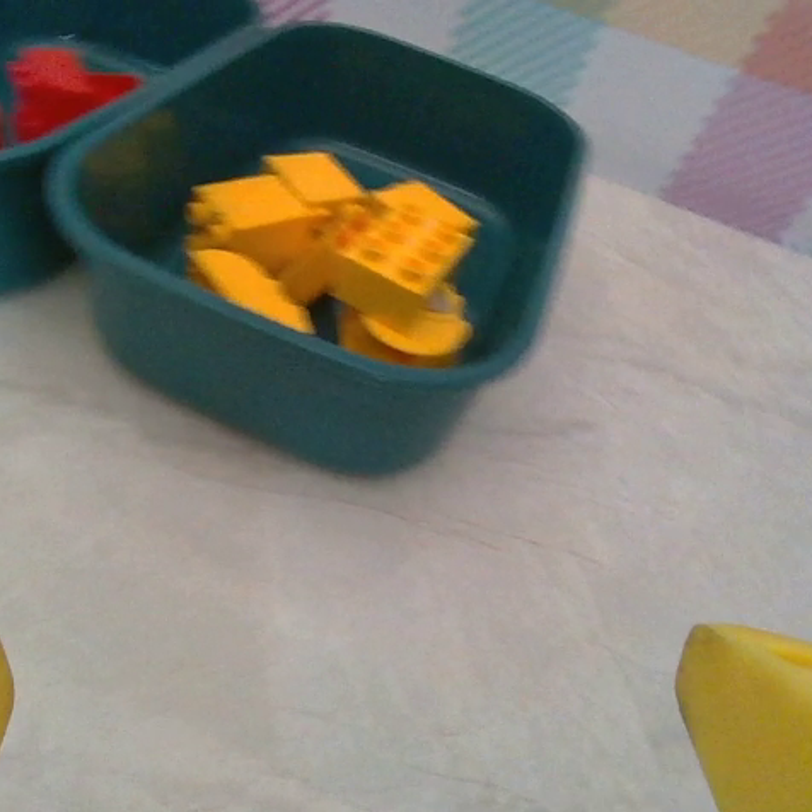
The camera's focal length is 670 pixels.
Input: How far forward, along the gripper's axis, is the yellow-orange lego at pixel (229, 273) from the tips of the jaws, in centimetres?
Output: 17.3 centimetres
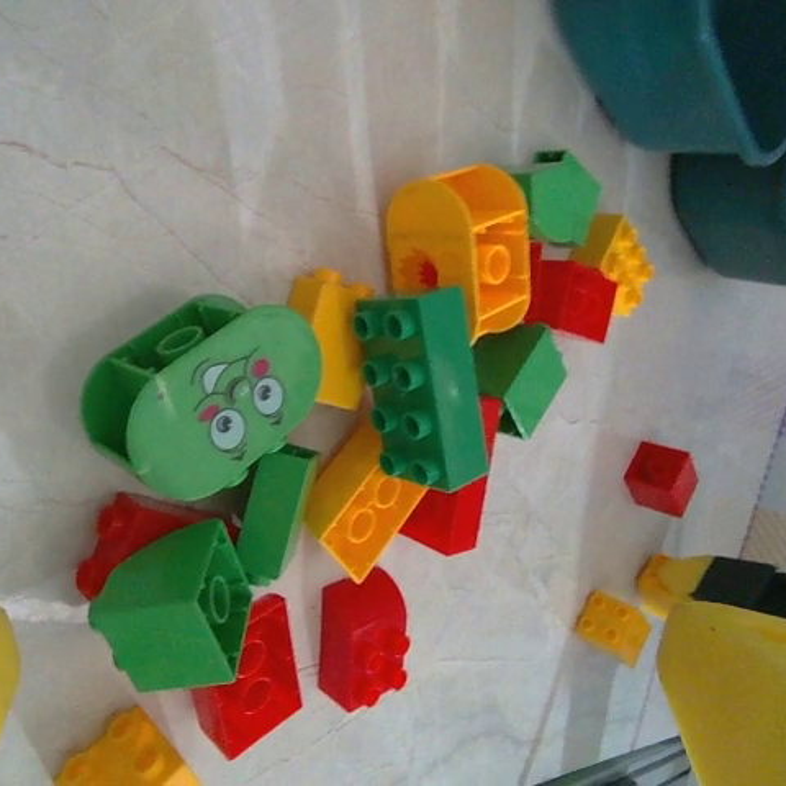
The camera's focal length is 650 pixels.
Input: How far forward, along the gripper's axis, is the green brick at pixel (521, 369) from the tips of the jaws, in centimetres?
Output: 17.1 centimetres
